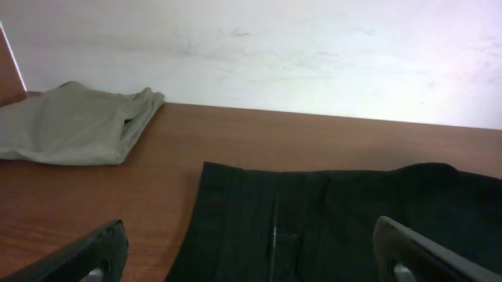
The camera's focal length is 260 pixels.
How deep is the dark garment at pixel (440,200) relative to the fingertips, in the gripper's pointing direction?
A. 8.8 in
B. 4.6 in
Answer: A
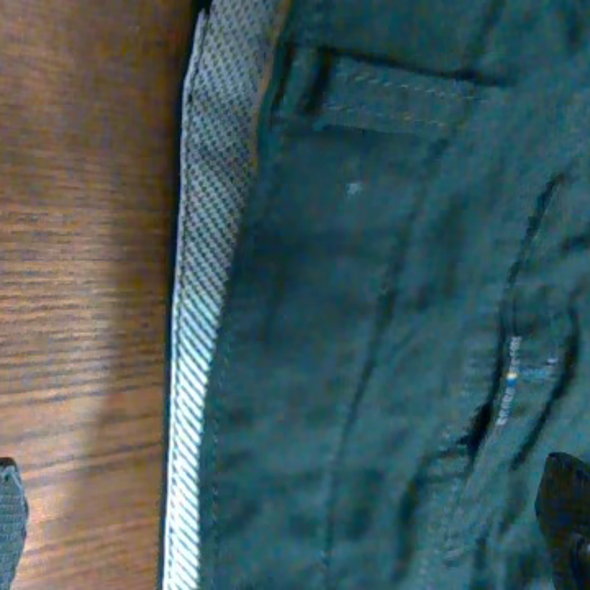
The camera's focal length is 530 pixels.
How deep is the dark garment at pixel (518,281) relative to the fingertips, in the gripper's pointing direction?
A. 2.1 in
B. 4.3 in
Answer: B
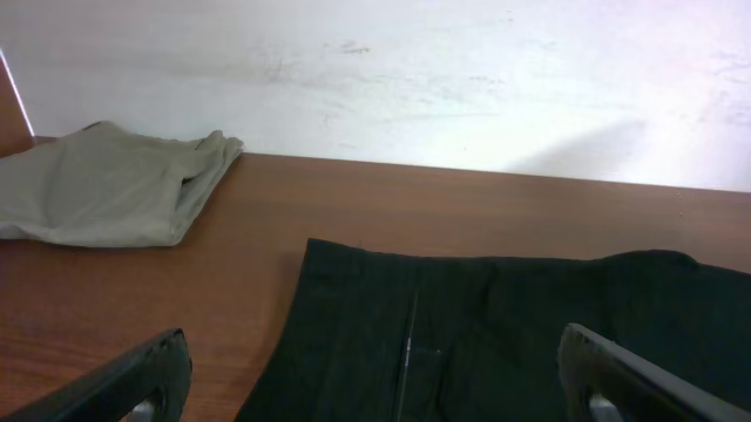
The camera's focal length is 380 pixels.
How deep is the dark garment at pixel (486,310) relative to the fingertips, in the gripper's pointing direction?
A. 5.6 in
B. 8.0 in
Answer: B
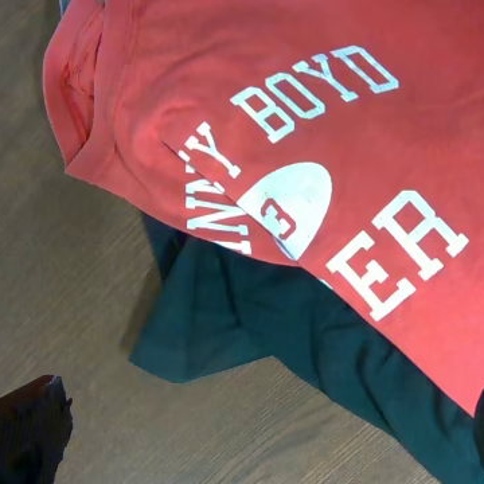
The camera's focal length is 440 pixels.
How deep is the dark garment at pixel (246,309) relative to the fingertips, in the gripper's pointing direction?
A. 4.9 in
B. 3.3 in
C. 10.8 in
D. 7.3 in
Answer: D
